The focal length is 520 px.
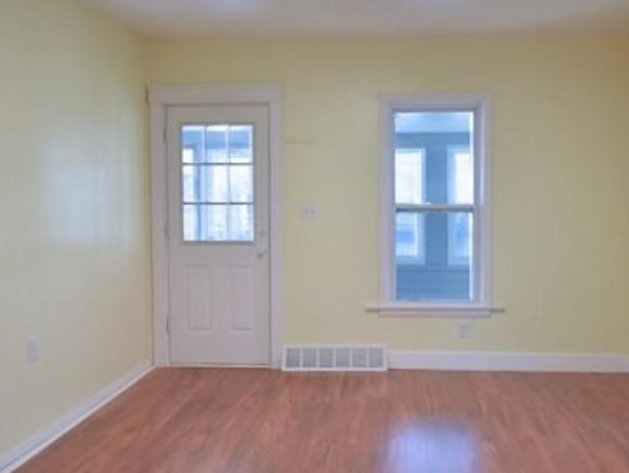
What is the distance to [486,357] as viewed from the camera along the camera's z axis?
3788mm

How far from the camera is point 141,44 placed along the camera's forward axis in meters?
3.95

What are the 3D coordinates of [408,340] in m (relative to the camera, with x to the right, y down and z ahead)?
(0.72, 0.78, 3.88)

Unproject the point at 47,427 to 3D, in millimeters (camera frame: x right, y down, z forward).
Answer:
(-1385, 1003, 2909)

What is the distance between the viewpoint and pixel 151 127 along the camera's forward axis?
13.2 feet

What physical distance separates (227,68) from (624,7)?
8.88 ft

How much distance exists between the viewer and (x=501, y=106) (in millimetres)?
3691

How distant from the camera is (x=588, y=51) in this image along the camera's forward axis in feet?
11.7

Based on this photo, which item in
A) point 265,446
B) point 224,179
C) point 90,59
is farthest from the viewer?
point 224,179

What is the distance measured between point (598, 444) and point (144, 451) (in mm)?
2321

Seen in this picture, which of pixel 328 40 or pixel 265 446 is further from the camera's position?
pixel 328 40

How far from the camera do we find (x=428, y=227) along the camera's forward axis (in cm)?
393

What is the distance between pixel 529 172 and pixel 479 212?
0.46 m

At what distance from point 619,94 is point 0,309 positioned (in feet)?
13.2

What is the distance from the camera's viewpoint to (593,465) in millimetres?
2378

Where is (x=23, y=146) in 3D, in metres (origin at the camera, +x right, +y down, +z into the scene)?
(-1.42, -0.45, 2.74)

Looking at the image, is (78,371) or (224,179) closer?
(78,371)

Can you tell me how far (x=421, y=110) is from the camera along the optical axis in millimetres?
3821

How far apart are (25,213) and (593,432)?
3.18 metres

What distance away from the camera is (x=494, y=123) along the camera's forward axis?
3.70 meters

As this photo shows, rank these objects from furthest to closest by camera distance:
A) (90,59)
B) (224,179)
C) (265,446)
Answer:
(224,179), (90,59), (265,446)

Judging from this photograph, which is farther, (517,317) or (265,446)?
(517,317)

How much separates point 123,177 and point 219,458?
6.64 ft
